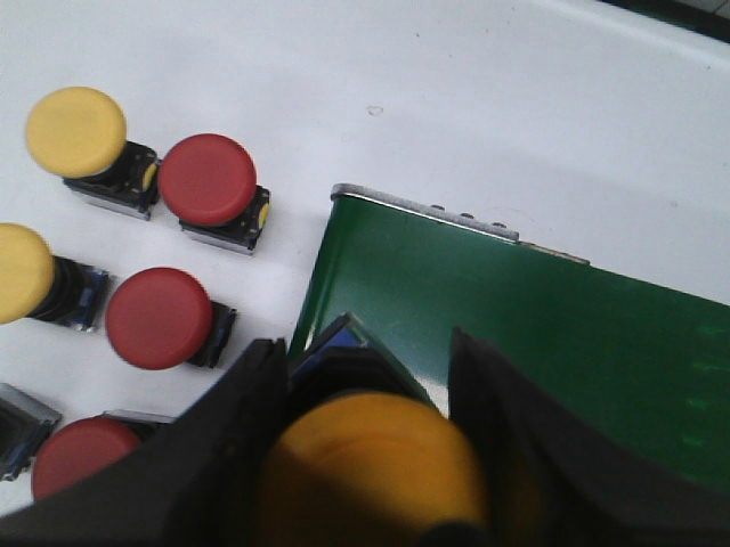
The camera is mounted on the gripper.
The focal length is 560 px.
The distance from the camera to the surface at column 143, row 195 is 26.2 centimeters.
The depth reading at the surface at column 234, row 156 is 22.7 centimeters.
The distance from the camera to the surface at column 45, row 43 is 30.9 centimeters.
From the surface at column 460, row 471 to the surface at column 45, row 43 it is 32.4 centimeters.
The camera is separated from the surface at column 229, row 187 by 22.4 centimeters.
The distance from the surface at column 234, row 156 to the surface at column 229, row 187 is 1.3 centimeters.
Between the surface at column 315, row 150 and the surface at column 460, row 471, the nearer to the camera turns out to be the surface at column 460, row 471.
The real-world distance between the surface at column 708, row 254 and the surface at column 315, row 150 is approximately 23.1 centimeters.
